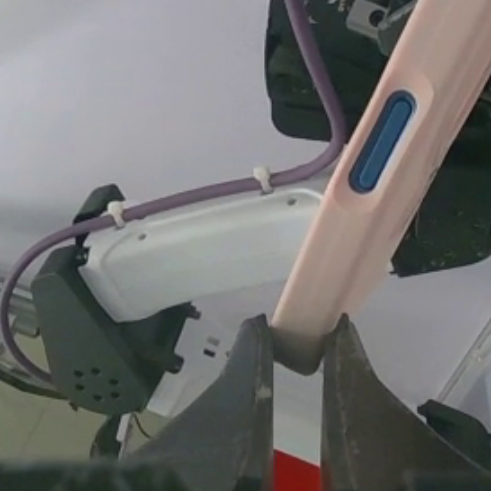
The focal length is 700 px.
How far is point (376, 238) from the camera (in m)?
0.129
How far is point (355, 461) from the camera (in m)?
0.076
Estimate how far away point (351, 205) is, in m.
0.126
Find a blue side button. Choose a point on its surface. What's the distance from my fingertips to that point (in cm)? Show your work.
Where the fingertips would meet: pixel (301, 333), depth ~ 14.9 cm
Blue side button: pixel (367, 169), depth ~ 12.4 cm
Ahead = object depth - fingertip depth = 12.4 - 14.9 = -2.5 cm
Right of the fingertips ~ 1.2 cm
Down from the fingertips ~ -3.2 cm
Distance = sqrt(ahead**2 + right**2 + down**2) = sqrt((-2.5)**2 + 1.2**2 + (-3.2)**2) = 4.2 cm
